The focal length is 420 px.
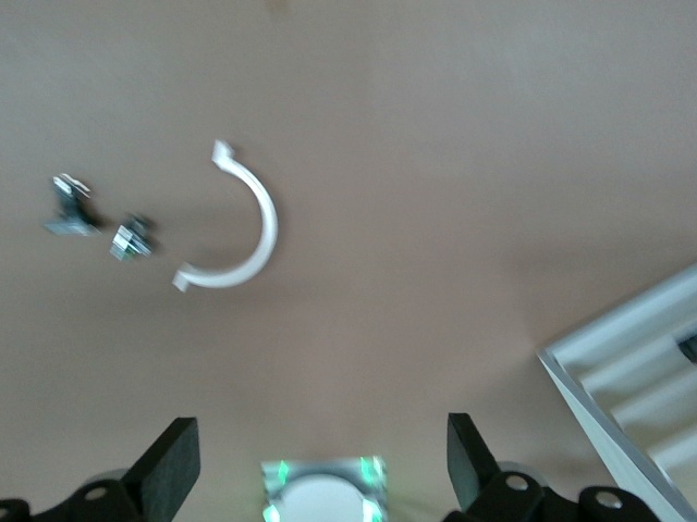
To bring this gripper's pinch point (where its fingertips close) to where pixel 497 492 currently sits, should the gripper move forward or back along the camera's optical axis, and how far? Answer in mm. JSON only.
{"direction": "back", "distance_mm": 63}

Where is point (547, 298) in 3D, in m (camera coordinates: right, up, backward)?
(0.267, -0.045, -0.574)

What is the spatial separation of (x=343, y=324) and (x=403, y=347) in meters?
0.09

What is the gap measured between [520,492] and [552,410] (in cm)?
62.1

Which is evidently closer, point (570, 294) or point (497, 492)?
point (497, 492)

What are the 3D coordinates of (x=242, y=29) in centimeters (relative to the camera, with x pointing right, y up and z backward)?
(-12.0, 26.0, -46.1)

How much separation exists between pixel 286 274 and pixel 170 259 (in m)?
0.15

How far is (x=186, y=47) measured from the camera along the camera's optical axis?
0.47 metres

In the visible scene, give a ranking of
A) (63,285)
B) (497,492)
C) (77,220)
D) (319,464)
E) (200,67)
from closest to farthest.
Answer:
(497,492) < (200,67) < (77,220) < (63,285) < (319,464)

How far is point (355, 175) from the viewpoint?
0.52 metres

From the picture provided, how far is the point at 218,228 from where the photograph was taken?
20.98 inches

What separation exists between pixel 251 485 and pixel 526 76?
70.4 cm

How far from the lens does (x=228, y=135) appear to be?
497 millimetres

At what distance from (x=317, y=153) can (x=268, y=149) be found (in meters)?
0.06

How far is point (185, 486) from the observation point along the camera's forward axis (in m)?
0.14

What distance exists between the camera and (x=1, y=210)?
519 mm

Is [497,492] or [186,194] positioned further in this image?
[186,194]

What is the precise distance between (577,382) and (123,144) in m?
0.63

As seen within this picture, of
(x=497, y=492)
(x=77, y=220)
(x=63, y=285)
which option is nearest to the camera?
(x=497, y=492)

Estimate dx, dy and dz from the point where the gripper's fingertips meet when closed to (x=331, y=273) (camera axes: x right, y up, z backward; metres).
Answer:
(-0.016, 0.052, -0.392)

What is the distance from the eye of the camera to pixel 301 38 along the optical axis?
465 mm

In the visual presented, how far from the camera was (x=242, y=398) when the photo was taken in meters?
0.62

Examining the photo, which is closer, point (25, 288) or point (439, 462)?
point (25, 288)

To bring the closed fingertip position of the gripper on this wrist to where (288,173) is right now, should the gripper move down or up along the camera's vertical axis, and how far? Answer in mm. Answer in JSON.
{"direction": "up", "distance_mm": 175}

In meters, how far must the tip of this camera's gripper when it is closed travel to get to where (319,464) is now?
0.56

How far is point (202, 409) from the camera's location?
0.62 m

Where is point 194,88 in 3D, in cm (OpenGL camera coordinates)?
(-18.0, 20.3, -47.9)
